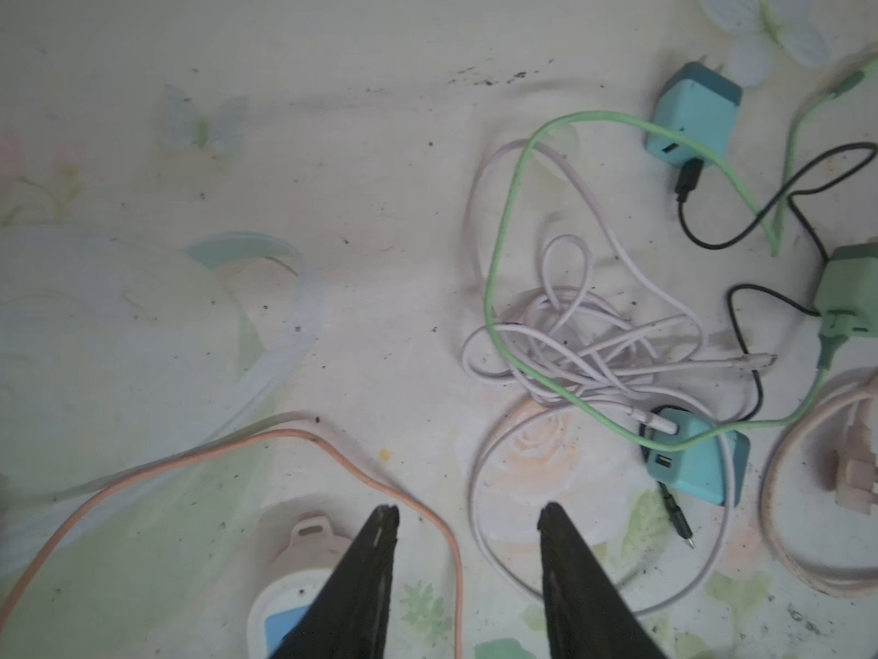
jaw tips to the pink three-pin plug at (867, 479) forward along the tool axis = 96 millimeters
left or right from the jaws to the pink three-pin plug at (867, 479) = Right
